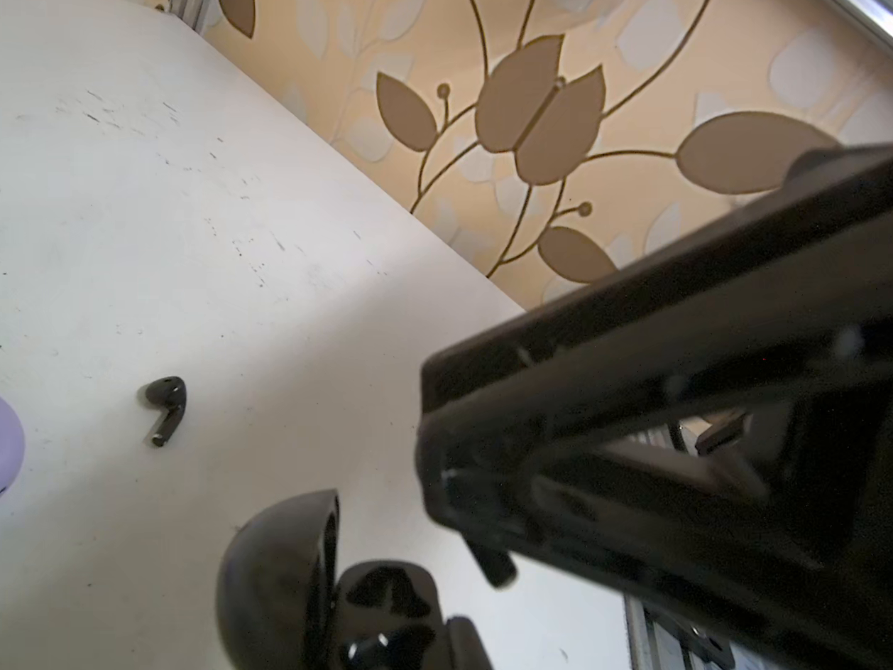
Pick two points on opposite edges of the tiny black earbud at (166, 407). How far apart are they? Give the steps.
Real size ~ 2.6 cm
Opposite edges: (163, 378), (170, 436)
Apparent size = sqrt((170 - 163)**2 + (436 - 378)**2) = 58 px
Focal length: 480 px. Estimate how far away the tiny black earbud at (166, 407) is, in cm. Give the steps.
Distance from the camera = focal length * real size / apparent size = 480 * 2.6 / 58 = 21.5 cm
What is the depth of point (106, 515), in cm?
17.2
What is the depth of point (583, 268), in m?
0.64
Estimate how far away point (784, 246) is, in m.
0.07
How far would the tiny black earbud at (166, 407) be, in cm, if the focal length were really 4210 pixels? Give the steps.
Distance from the camera = focal length * real size / apparent size = 4210 * 2.6 / 58 = 188.7 cm
